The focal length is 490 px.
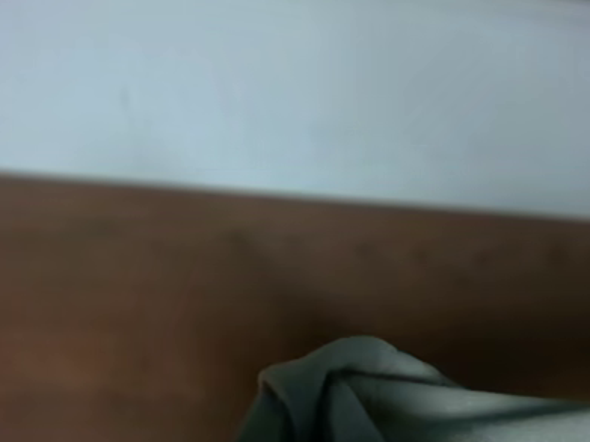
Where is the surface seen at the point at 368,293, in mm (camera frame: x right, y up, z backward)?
(110, -107, -725)

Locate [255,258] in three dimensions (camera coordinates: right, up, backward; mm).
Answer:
(-59, -57, -746)

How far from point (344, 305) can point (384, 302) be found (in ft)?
0.196

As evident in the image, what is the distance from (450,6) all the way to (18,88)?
58.8cm

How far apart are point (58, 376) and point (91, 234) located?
223 millimetres

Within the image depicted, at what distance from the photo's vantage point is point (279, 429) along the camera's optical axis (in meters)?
0.070

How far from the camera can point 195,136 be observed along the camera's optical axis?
74.6 centimetres

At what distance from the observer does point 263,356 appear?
64.3cm

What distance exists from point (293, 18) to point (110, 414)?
52.5 cm

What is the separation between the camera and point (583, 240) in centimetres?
84.2

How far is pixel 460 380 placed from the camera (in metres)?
0.648

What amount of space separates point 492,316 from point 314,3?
0.503 meters

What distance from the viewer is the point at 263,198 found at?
828 millimetres

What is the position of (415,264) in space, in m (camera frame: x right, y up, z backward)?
(0.190, -0.069, -0.768)

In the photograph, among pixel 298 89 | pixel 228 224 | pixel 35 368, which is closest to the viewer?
pixel 35 368

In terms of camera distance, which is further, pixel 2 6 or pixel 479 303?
pixel 479 303

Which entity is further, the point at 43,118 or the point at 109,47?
the point at 43,118

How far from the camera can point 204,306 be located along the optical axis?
682 millimetres

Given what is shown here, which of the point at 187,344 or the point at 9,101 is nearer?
the point at 187,344

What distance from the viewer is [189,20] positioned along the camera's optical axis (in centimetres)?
61.5

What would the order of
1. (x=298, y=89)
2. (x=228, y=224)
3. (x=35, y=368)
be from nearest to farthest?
(x=35, y=368), (x=298, y=89), (x=228, y=224)

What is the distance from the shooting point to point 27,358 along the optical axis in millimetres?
609

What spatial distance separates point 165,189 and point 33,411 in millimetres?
380
